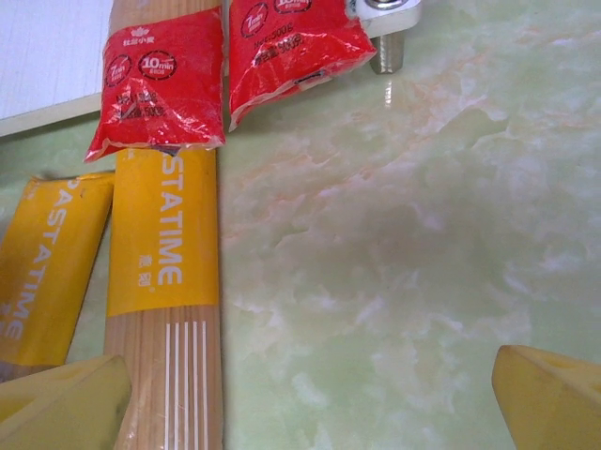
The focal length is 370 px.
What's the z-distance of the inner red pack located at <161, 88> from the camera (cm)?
20.5

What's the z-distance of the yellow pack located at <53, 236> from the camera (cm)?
27.7

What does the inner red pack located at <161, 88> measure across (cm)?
6.8

